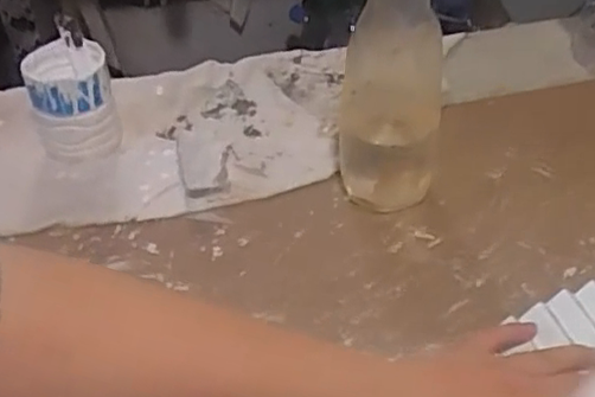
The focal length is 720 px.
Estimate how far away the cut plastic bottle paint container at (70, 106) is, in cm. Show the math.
Edges: (60, 36), (90, 160)
True size ≈ 11.0 cm
Size in the image = √((90 - 60)² + (160 - 36)²) = 128 px
Depth = focal length × true size / size in the image = 720 × 11.0 / 128 = 61.9 cm
